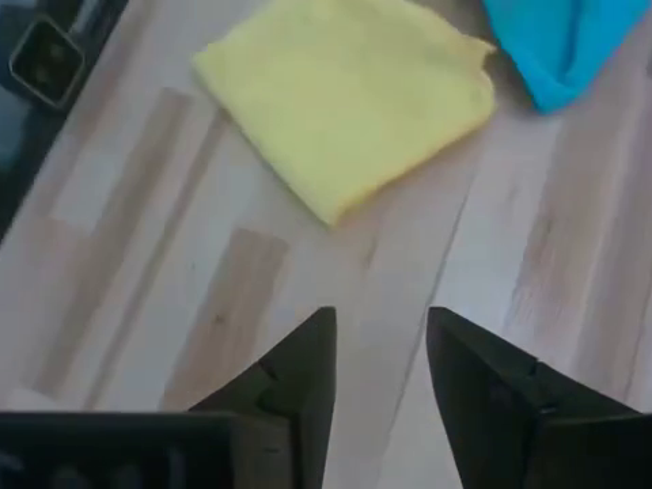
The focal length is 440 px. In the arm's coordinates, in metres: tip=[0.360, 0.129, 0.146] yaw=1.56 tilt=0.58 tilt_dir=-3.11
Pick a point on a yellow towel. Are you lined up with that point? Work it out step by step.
Yellow towel: at (348, 82)
Going straight down, the gripper lands at: (366, 335)
Offset right in the picture ≈ -0.011 m
Offset up in the picture ≈ 0.156 m
Picture right, in the arm's axes = (cos(yaw), sin(yaw)) = (cos(1.56), sin(1.56)) = (0.011, 1.000)
Picture up, in the arm's axes = (-sin(yaw), cos(yaw)) = (-1.000, 0.011)
Move = offset right × picture right + offset up × picture up = -0.011 × (0.011, 1.000) + 0.156 × (-1.000, 0.011) = (-0.156, -0.009) m
Goal = tip + move = (0.360, 0.129) + (-0.156, -0.009) = (0.204, 0.120) m
Length of the move = √((-0.156)² + (-0.009)²) = 0.156 m
Lined up (within 0.02 m)? 0.156 ≥ 0.02, so no
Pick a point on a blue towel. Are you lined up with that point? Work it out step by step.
Blue towel: at (560, 35)
Going straight down, the gripper lands at: (366, 335)
Offset right in the picture ≈ 0.131 m
Offset up in the picture ≈ 0.195 m
Picture right, in the arm's axes = (cos(yaw), sin(yaw)) = (cos(1.56), sin(1.56)) = (0.011, 1.000)
Picture up, in the arm's axes = (-sin(yaw), cos(yaw)) = (-1.000, 0.011)
Move = offset right × picture right + offset up × picture up = 0.131 × (0.011, 1.000) + 0.195 × (-1.000, 0.011) = (-0.194, 0.133) m
Goal = tip + move = (0.360, 0.129) + (-0.194, 0.133) = (0.166, 0.262) m
Length of the move = √((-0.194)² + 0.133²) = 0.235 m
Lined up (within 0.02 m)? 0.235 ≥ 0.02, so no
